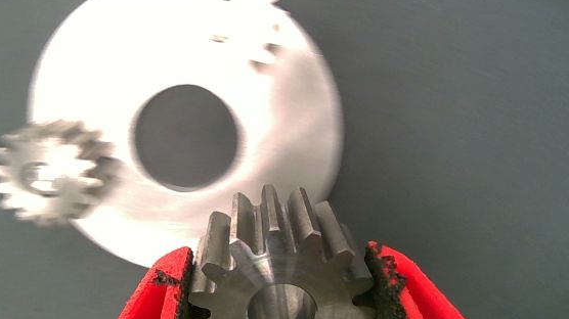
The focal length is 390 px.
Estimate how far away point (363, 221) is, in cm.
19.4
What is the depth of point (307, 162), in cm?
17.9
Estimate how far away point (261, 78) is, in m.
0.170
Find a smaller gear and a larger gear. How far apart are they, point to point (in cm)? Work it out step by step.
Smaller gear: pixel (53, 168), depth ≈ 14.8 cm
Larger gear: pixel (280, 274), depth ≈ 8.1 cm
Gap in the image plane ≈ 8.3 cm
Depth gap = 14.8 - 8.1 = 6.7 cm
Straight-line distance = √(gap in the image plane² + depth gap²) = √(8.3² + 6.7²) = 10.7 cm
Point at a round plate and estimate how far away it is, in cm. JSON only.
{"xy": [129, 45], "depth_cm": 16.5}
